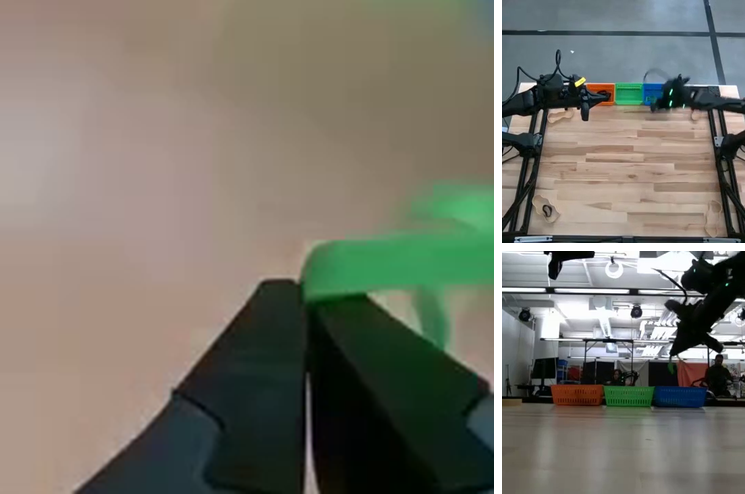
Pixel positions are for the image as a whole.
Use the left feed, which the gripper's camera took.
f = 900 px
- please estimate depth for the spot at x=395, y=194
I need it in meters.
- ~0.250 meters.
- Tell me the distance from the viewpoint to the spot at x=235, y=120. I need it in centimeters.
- ~27.5 centimeters.
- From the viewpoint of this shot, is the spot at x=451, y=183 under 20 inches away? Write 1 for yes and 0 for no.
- 1
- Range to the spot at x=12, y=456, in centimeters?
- ~29.2 centimeters.
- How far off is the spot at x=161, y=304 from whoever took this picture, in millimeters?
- ~277 millimeters.
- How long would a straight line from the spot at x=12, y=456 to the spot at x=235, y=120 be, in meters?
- ~0.129 meters.
